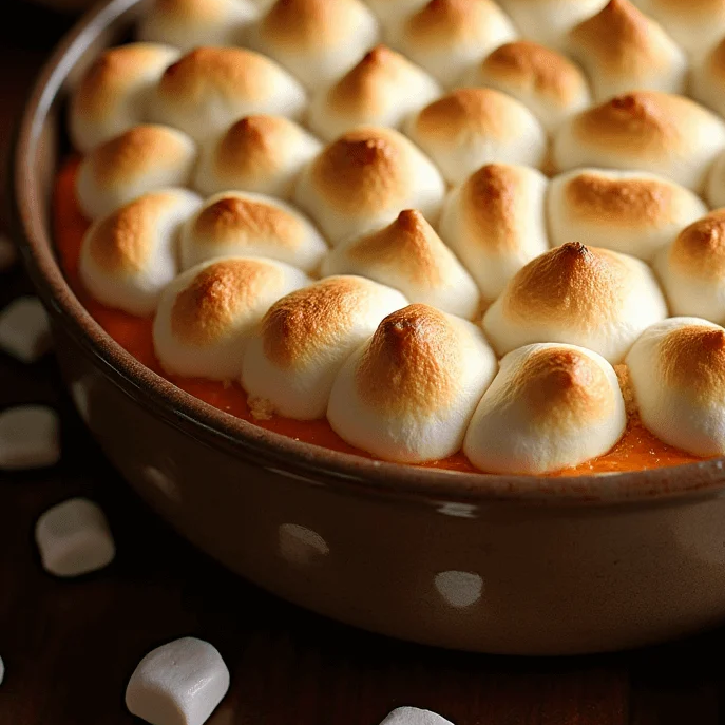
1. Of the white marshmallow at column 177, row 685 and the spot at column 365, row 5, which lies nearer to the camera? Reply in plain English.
Looks like the white marshmallow at column 177, row 685.
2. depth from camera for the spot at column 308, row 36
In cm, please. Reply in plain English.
Depth: 51 centimetres.
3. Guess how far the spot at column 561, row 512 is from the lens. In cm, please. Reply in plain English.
About 39 centimetres.
